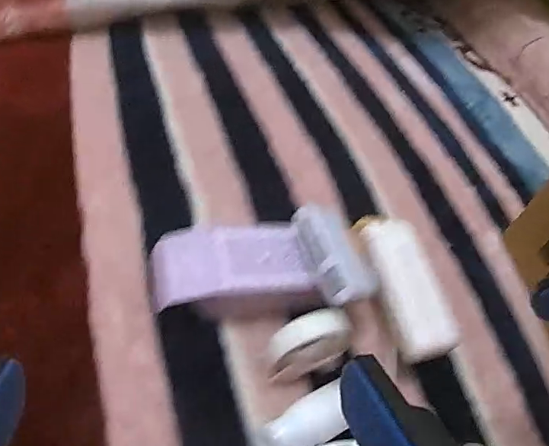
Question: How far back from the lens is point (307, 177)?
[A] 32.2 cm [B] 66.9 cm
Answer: A

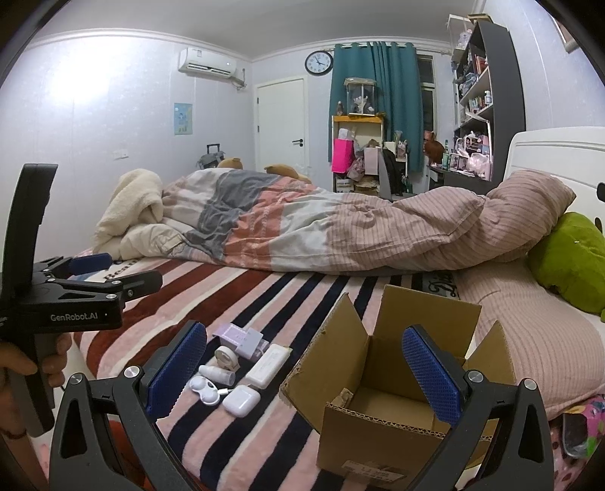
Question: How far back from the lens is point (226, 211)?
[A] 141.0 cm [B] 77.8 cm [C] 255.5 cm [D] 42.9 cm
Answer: B

